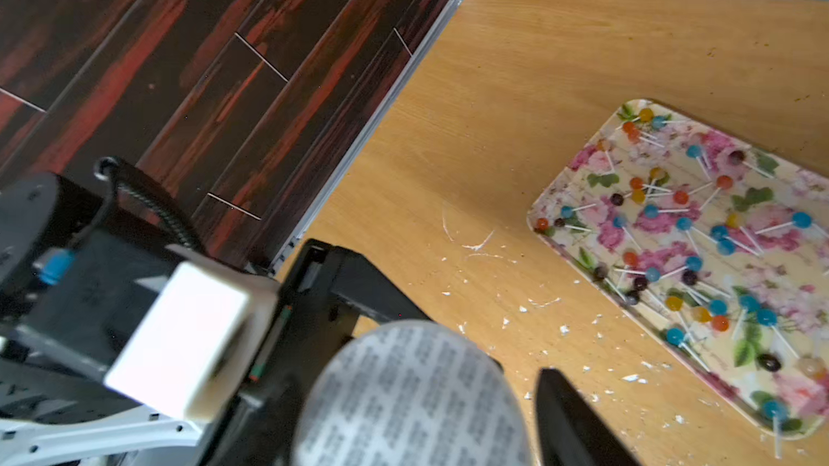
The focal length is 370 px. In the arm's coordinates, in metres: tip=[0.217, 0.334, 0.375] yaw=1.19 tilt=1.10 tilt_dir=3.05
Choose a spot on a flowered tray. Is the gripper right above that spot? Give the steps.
Flowered tray: pixel (770, 267)
Where the gripper would land: (416, 393)
Error right in the image ≈ 0.184 m
Error up in the image ≈ 0.120 m
Image right, in the arm's axes = (cos(yaw), sin(yaw)) = (cos(1.19), sin(1.19)) = (0.372, 0.928)
Image up, in the arm's axes = (-sin(yaw), cos(yaw)) = (-0.928, 0.372)
Move = error right * image right + error up * image up = 0.184 * (0.372, 0.928) + 0.120 * (-0.928, 0.372) = (-0.043, 0.215) m
New position = tip + move = (0.217, 0.334) + (-0.043, 0.215) = (0.174, 0.549) m
Length of the move = sqrt((-0.043)^2 + 0.215^2) = 0.219 m
Lined up (within 0.02 m)? 0.219 >= 0.02, so no
